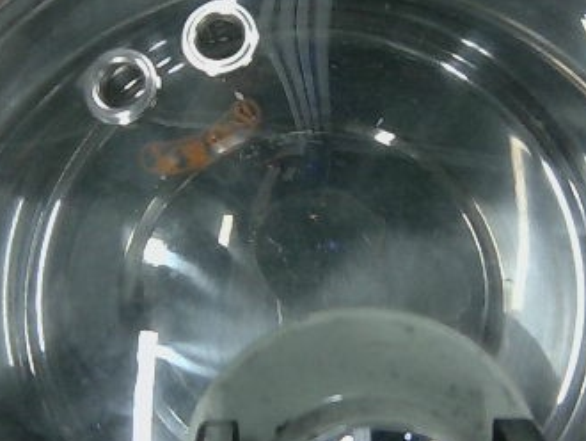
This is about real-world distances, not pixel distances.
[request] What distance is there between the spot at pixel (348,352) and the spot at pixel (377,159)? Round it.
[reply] In the real scene, the spot at pixel (348,352) and the spot at pixel (377,159) are separated by 4 inches, point to point.
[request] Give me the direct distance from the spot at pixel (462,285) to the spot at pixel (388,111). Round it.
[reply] Taking depth into account, the spot at pixel (462,285) and the spot at pixel (388,111) are 3 inches apart.
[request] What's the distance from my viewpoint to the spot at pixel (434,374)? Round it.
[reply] The distance between the lens and the spot at pixel (434,374) is 6 inches.
